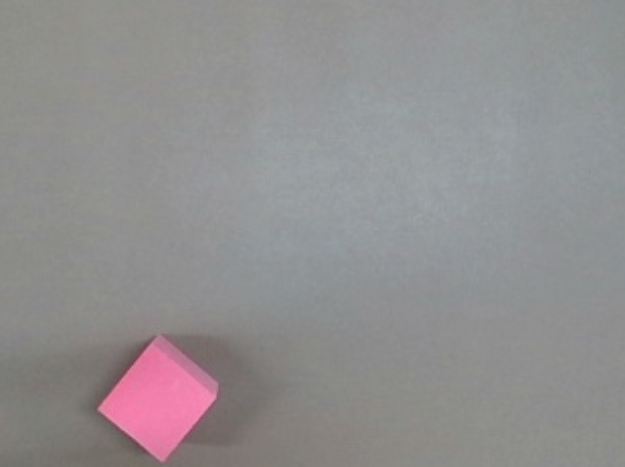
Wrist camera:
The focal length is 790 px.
The span of the red cube at (158, 399) from edge to edge is 0.060 meters.
